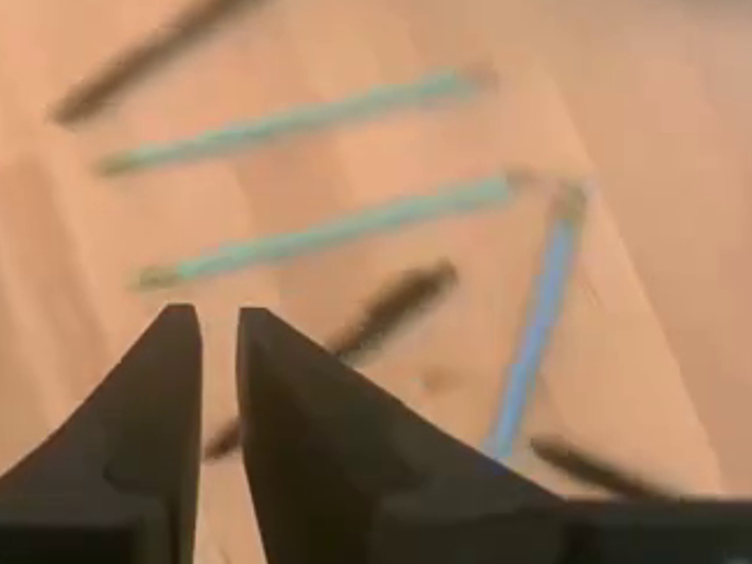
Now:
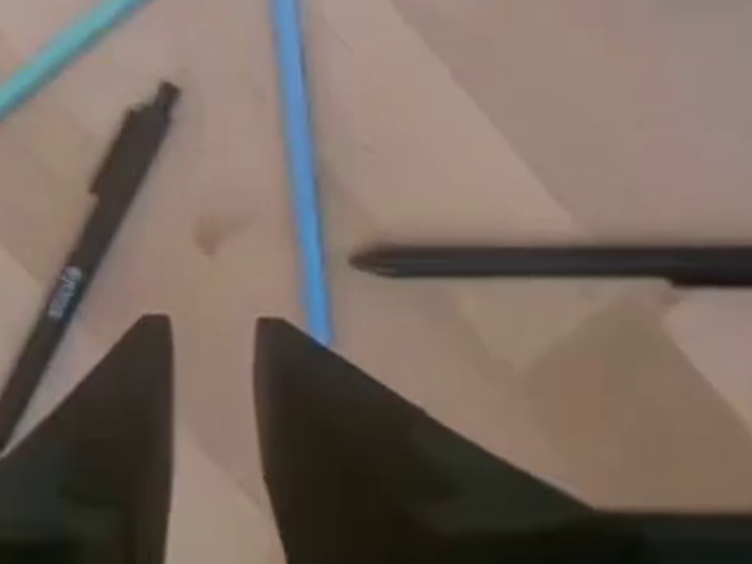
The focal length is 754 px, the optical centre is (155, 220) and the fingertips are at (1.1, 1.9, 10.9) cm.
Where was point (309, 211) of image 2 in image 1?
[515, 397]
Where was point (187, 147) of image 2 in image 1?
[444, 318]
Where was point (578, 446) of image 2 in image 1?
out of view
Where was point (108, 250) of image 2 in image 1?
[357, 358]
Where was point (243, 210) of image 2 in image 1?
[466, 376]
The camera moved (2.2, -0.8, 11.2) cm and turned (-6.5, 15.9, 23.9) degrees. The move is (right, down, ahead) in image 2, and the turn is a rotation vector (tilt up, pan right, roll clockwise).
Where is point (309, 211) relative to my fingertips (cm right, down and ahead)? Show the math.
In image 1: (515, 397)
Lens distortion: small, but the shift is too small to rely on once the turn is undone
Estimated depth: about 24.1 cm
Right of the camera = (x - centre x) * depth / focal length = (309 - 155) * 24.1 / 754 = 4.9 cm
Down from the camera = (y - centre y) * depth / focal length = (211 - 220) * 24.1 / 754 = -0.3 cm
Offset = (right, down, depth) - fingertips = (4.9, -0.3, 24.1) - (1.1, 1.9, 10.9) = (3.8, -2.2, 13.2) cm
Would the fingertips close on that exact spot? no
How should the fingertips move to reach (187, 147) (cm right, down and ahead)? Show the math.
In image 1: (444, 318)
Lens distortion: small
Without the rotation = (444, 318) rotated by (6.5, -15.9, -23.9) degrees = (224, 155)
Shift in x = 224 - 187 = 37 px
Pixels from centre = 224 - 155 = 69 px
Depth = (focal length * move right - pixels from centre * move ahead) / shift = (754 * 2.2 - 69 * 11.2) / 37 = (1658.8 - 772.8) / 37 = 886 / 37 = 23.9 cm
Right of the camera = (x - centre x) * depth / focal length = (187 - 155) * 23.9 / 754 = 1.0 cm
Down from the camera = (y - centre y) * depth / focal length = (147 - 220) * 23.9 / 754 = -2.3 cm
Offset = (right, down, depth) - fingertips = (1.0, -2.3, 23.9) - (1.1, 1.9, 10.9) = (-0.1, -4.2, 13.0) cm
Would the fingertips close on that exact spot? no
